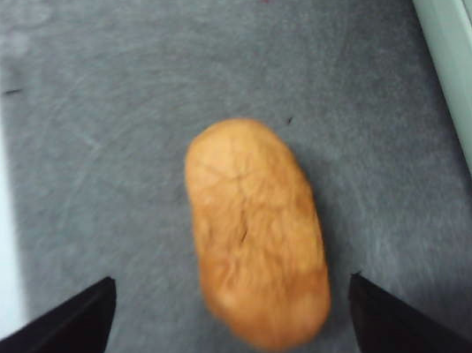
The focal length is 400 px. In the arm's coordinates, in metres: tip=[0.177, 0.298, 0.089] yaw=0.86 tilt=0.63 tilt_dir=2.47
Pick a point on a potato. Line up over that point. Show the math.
Potato: at (255, 231)
Where the gripper would land: (236, 290)
Offset right in the picture ≈ 0.007 m
Offset up in the picture ≈ 0.021 m
Picture right, in the arm's axes = (cos(yaw), sin(yaw)) = (cos(0.86), sin(0.86)) = (0.652, 0.758)
Picture up, in the arm's axes = (-sin(yaw), cos(yaw)) = (-0.758, 0.652)
Move = offset right × picture right + offset up × picture up = 0.007 × (0.652, 0.758) + 0.021 × (-0.758, 0.652) = (-0.011, 0.019) m
New position = tip + move = (0.177, 0.298) + (-0.011, 0.019) = (0.166, 0.317) m
Length of the move = √((-0.011)² + 0.019²) = 0.022 m
Lined up already (within 0.02 m)? 0.022 ≥ 0.02, so no
